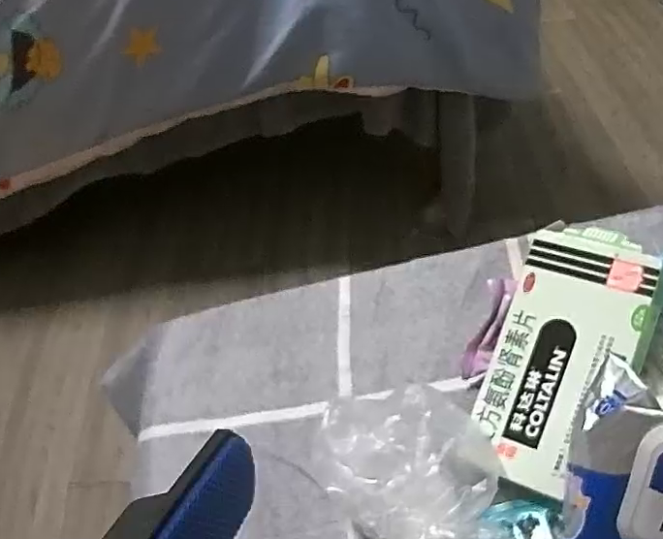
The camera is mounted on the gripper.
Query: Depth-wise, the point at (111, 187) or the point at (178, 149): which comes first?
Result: the point at (178, 149)
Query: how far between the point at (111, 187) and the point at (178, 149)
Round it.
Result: about 13 in
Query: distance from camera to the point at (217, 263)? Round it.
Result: about 32 in
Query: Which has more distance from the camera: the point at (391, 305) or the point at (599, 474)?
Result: the point at (391, 305)
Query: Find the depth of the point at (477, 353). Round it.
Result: about 13 in
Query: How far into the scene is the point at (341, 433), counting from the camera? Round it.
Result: about 11 in
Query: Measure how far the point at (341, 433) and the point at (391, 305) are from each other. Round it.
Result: about 5 in
